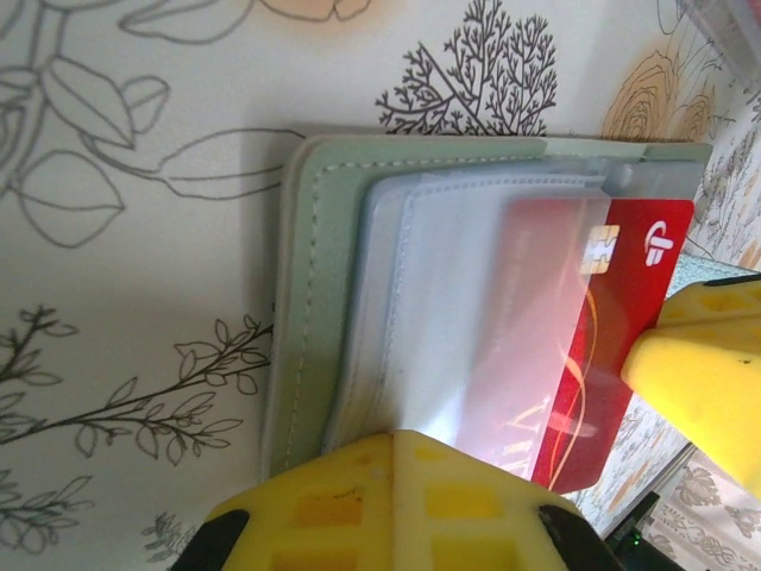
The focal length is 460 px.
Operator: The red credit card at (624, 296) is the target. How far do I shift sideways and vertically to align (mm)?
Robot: right 56 / up 21
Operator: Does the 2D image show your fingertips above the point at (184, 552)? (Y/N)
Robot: Y
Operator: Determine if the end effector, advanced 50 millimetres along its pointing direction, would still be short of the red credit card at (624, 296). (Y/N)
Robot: N
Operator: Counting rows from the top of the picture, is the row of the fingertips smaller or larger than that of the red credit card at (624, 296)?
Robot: larger
